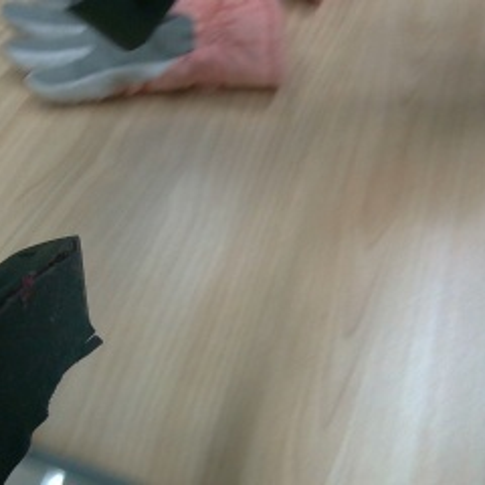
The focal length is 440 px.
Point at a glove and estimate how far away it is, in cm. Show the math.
Position in the image: (213, 47)
Edge pixels: (7, 51), (281, 51)
Apparent size = 281 − 7 = 274 px
Actual size ≈ 20.1 cm
Distance = focal length × actual size / apparent size = 440 × 20.1 / 274 = 32.3 cm
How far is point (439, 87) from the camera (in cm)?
33.6
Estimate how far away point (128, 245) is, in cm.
27.2
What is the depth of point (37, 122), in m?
0.32
